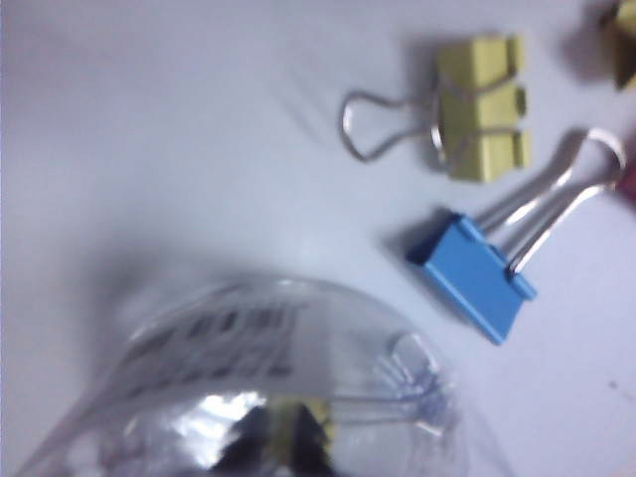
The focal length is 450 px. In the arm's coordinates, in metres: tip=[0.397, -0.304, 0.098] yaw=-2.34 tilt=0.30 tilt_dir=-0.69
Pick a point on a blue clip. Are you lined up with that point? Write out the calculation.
Blue clip: at (467, 267)
Spot straight below the gripper: (290, 381)
Offset right in the picture ≈ 0.037 m
Offset up in the picture ≈ 0.032 m
Picture right, in the arm's axes = (cos(yaw), sin(yaw)) = (cos(-2.34), sin(-2.34)) = (-0.696, -0.718)
Picture up, in the arm's axes = (-sin(yaw), cos(yaw)) = (0.718, -0.696)
Move = offset right * picture right + offset up * picture up = 0.037 * (-0.696, -0.718) + 0.032 * (0.718, -0.696) = (-0.003, -0.049) m
Target = tip + move = (0.397, -0.304) + (-0.003, -0.049) = (0.394, -0.353) m
Length of the move = sqrt((-0.003)^2 + (-0.049)^2) = 0.049 m
Lined up (within 0.02 m)? 0.049 >= 0.02, so no
